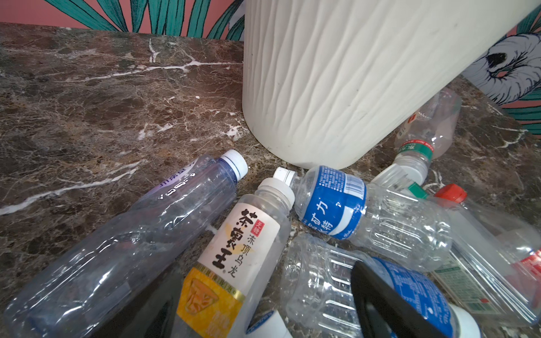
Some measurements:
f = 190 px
Which lies nearer to the arm's fingertips, the blue-labelled bottle at (393, 223) or the yellow label at (211, 300)? Use a full sentence. -> Considering the blue-labelled bottle at (393, 223) and the yellow label at (211, 300), the one nearest the gripper tips turns out to be the yellow label.
